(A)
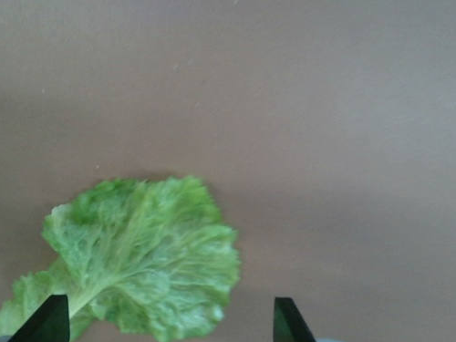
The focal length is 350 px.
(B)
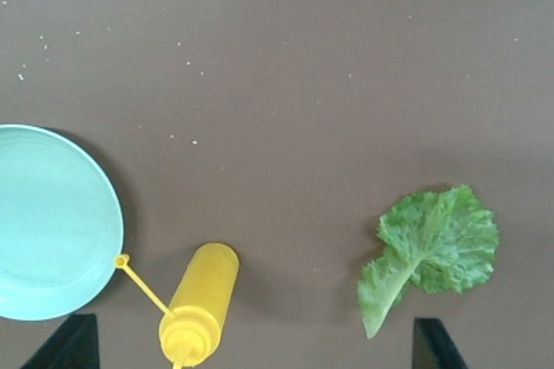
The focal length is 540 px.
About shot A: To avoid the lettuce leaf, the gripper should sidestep right.
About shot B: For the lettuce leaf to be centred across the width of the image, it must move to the left.
